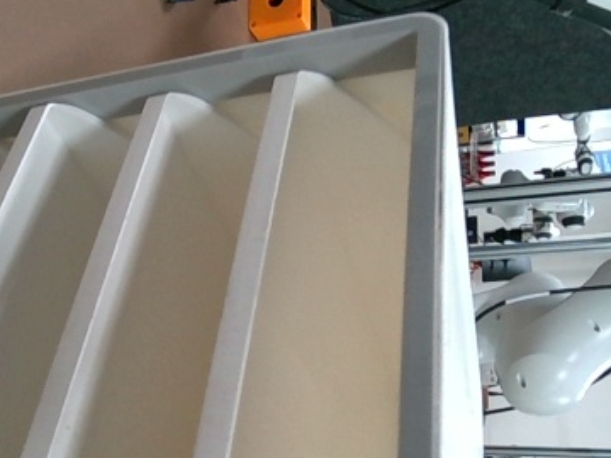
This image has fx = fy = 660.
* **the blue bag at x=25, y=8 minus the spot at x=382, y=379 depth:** No blue bag visible.
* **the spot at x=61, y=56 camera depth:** 50 centimeters.
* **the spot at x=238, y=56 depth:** 32 centimeters.
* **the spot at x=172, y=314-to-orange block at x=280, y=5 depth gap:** 63 centimeters.
